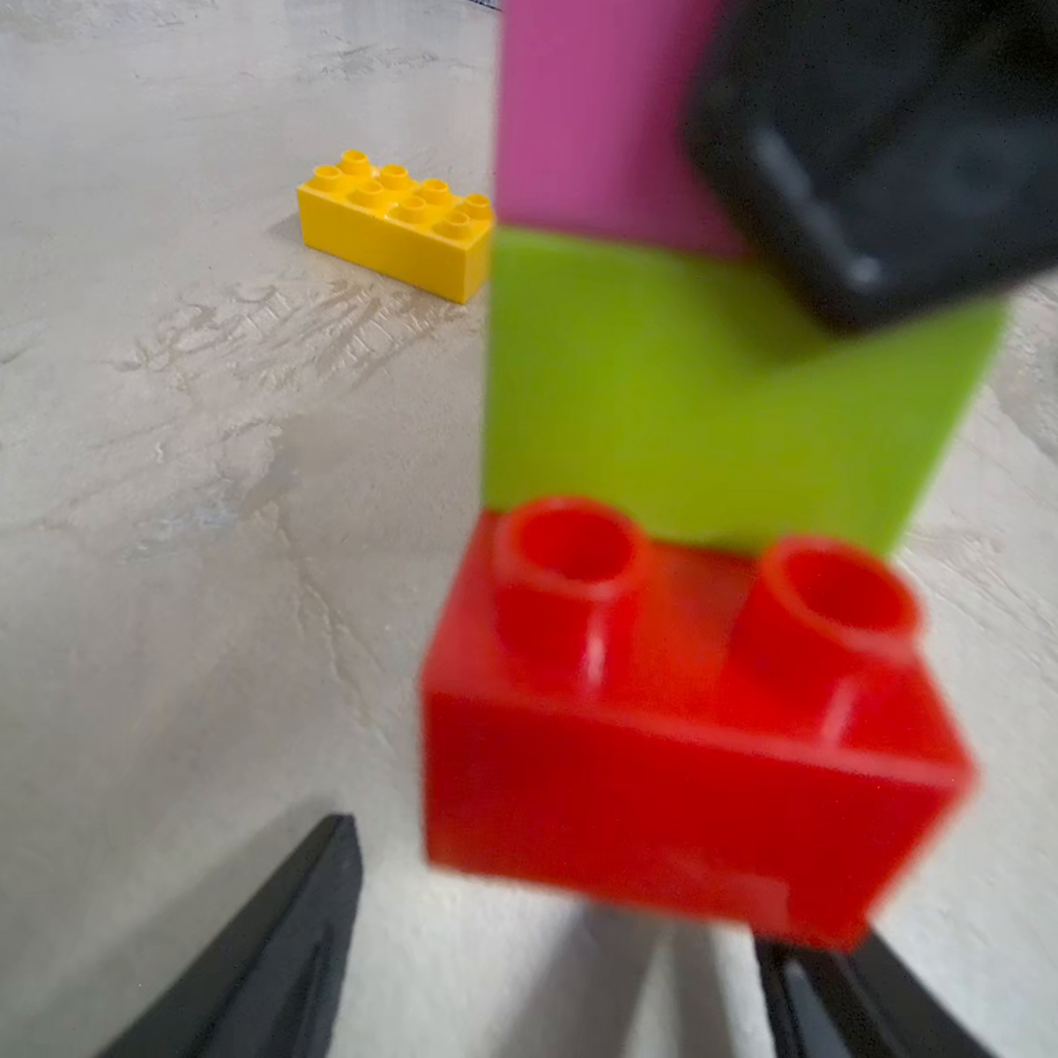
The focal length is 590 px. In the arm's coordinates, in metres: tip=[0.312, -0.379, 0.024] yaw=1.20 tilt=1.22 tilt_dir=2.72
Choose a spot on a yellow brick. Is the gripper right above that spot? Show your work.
Yellow brick: at (395, 225)
Going straight down, the gripper lands at: (553, 862)
Offset right in the picture ≈ -0.056 m
Offset up in the picture ≈ 0.171 m
Picture right, in the arm's axes = (cos(yaw), sin(yaw)) = (cos(1.20), sin(1.20)) = (0.362, 0.932)
Picture up, in the arm's axes = (-sin(yaw), cos(yaw)) = (-0.932, 0.362)
Move = offset right × picture right + offset up × picture up = -0.056 × (0.362, 0.932) + 0.171 × (-0.932, 0.362) = (-0.180, 0.010) m
Goal = tip + move = (0.312, -0.379) + (-0.180, 0.010) = (0.132, -0.369) m
Distance to move = √((-0.180)² + 0.010²) = 0.180 m
Lined up (within 0.02 m)? 0.180 ≥ 0.02, so no
